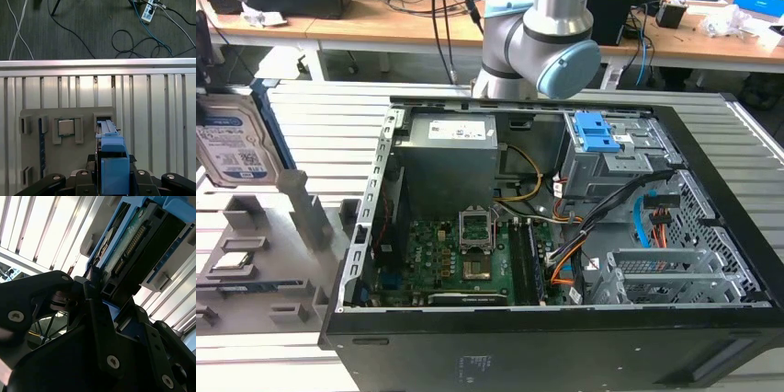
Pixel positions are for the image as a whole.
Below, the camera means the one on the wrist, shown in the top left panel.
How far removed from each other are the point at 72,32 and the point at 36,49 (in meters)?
0.296

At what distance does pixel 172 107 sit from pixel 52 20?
1.163m

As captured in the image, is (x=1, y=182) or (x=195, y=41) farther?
(x=195, y=41)

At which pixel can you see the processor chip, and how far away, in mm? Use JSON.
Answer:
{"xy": [66, 127], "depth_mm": 342}

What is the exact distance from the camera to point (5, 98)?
14.31 inches

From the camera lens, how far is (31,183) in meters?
0.338

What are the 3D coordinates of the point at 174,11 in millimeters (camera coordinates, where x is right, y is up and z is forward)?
(593, 665, 1237)

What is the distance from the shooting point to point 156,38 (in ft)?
4.015

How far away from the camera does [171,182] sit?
0.103 m

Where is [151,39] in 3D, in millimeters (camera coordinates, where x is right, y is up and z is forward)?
(406, 440, 1222)

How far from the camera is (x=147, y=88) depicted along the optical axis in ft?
1.202

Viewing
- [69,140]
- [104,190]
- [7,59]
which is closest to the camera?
[104,190]

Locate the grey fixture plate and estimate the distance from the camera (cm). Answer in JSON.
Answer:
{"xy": [68, 157], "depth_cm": 34.8}

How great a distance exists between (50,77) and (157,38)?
1.106 metres

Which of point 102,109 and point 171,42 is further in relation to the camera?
point 171,42

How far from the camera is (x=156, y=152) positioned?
360 mm

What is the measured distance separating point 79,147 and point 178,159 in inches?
8.85

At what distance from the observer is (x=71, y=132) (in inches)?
13.53

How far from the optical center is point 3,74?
0.361 metres
